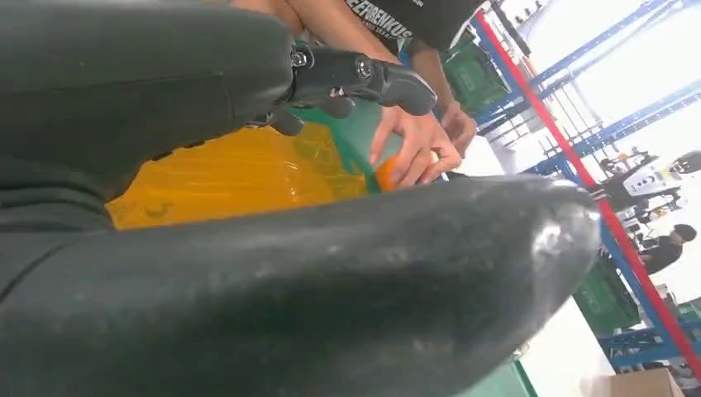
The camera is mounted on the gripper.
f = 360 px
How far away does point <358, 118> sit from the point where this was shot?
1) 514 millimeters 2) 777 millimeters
1
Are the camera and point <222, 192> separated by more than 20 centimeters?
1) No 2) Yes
2
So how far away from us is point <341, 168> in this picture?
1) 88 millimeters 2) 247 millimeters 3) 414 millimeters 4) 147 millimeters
3
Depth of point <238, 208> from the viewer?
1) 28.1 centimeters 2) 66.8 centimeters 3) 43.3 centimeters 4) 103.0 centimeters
1
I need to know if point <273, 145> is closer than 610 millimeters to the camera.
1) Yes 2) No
1
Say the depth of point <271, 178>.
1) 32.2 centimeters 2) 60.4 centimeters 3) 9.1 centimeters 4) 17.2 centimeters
1
